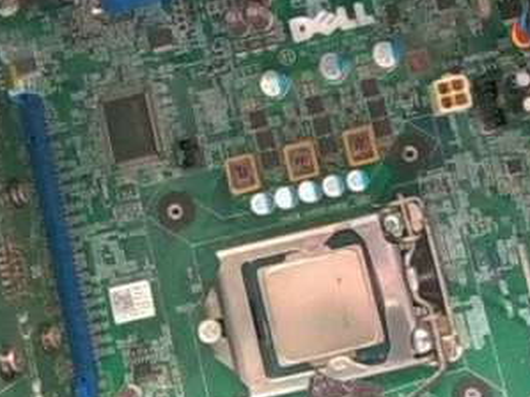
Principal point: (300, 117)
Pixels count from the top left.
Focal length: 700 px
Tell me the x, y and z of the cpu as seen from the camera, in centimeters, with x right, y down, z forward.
(0.5, 5.6, 20.9)
